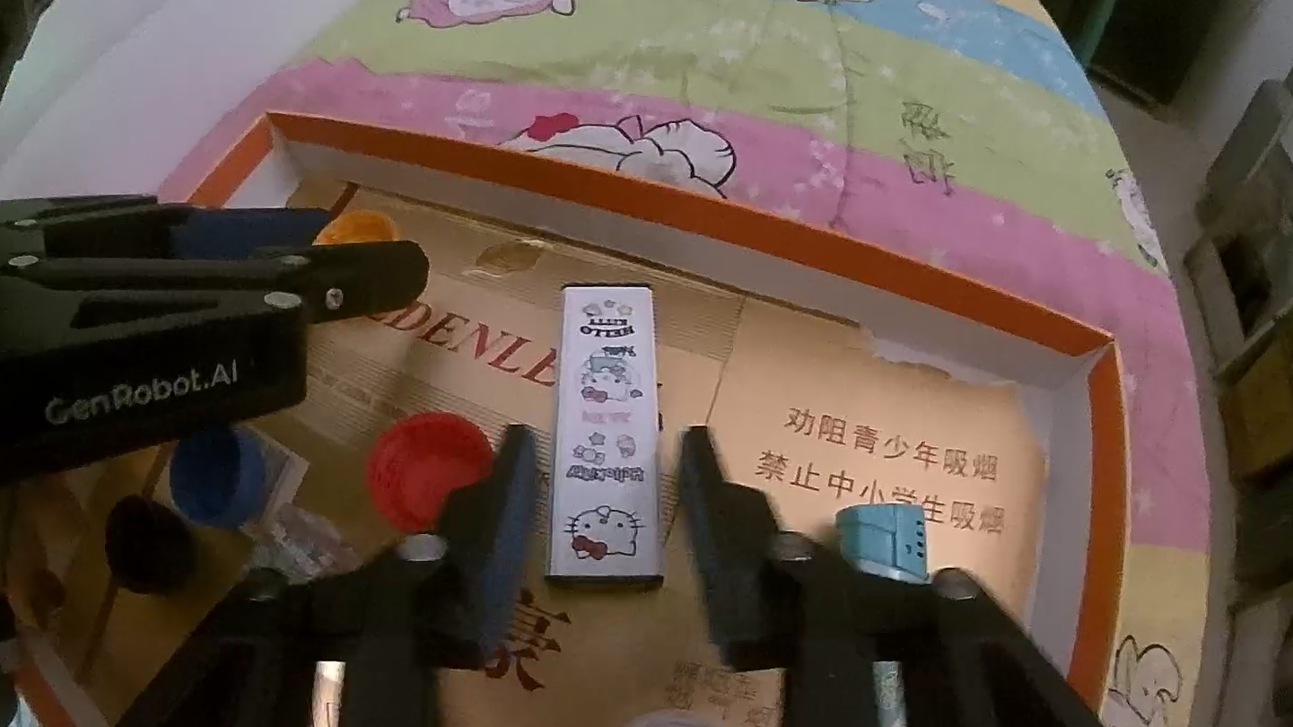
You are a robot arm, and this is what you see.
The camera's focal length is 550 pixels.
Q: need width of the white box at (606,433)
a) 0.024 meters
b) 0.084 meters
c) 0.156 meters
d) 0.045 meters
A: a)
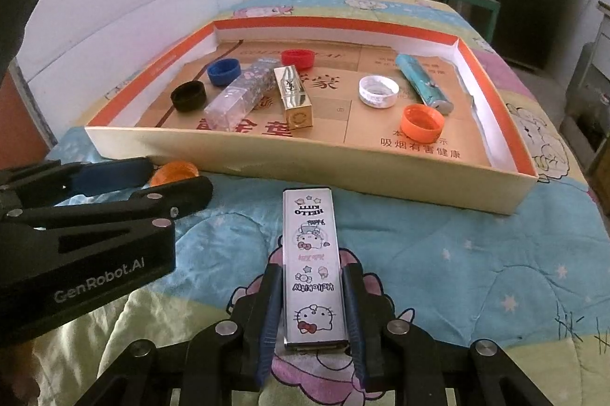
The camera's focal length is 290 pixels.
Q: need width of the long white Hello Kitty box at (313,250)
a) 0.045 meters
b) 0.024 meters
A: b)
